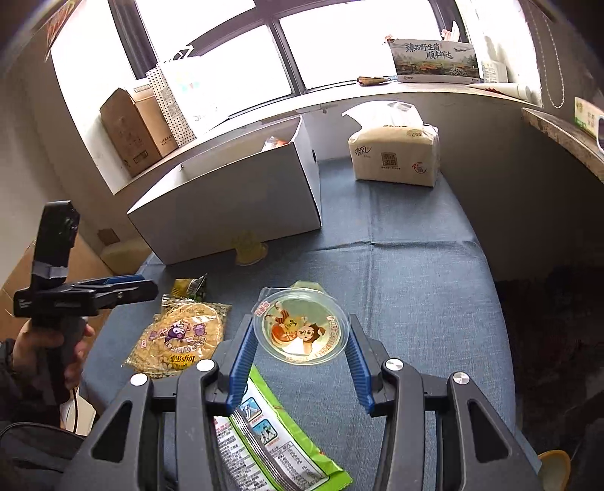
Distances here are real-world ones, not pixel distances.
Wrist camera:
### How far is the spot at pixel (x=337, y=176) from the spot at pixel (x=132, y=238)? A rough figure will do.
104 centimetres

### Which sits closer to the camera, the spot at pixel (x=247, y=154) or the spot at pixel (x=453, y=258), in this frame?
the spot at pixel (x=453, y=258)

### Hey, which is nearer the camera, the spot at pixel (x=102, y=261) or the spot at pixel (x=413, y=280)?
the spot at pixel (x=413, y=280)

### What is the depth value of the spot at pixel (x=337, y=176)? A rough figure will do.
40 centimetres

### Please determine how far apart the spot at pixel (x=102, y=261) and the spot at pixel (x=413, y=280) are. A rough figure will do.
153 centimetres

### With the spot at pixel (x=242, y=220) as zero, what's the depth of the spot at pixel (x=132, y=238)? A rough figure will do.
64 centimetres

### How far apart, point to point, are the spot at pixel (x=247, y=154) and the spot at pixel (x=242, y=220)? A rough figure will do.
21 centimetres

